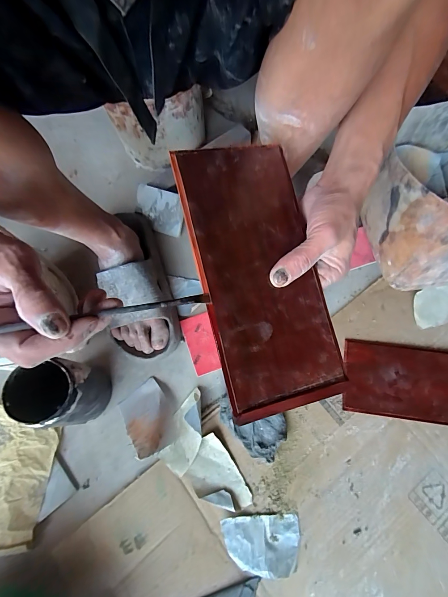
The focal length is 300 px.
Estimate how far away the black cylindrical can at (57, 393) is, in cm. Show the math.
Edges: (1, 395), (112, 388)
Actual size ≈ 15.8 cm
Size in the image = √((112 − 1)² + (395 − 388)²) = 111 px
Depth = focal length × actual size ÷ size in the image = 300 × 15.8 ÷ 111 = 42.7 cm
